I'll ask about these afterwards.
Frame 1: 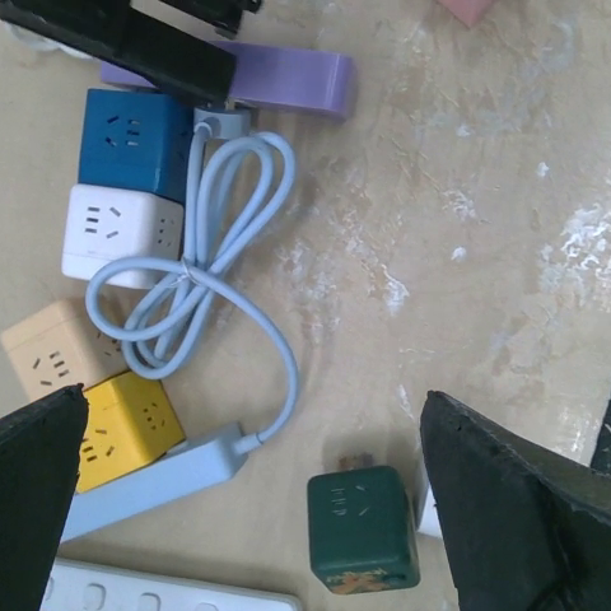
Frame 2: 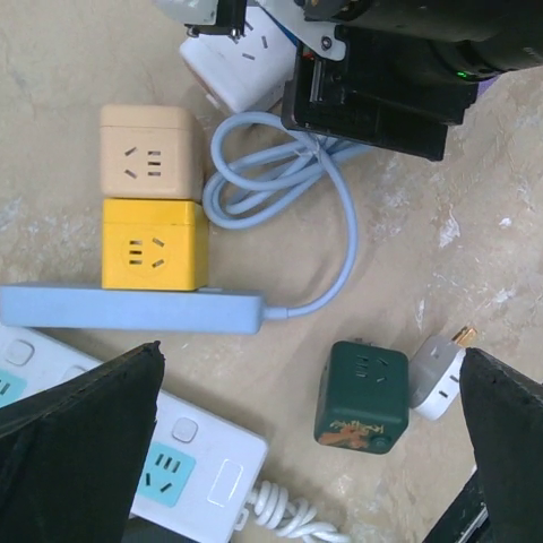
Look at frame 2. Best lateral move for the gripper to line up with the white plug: right.
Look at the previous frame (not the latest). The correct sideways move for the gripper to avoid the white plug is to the right.
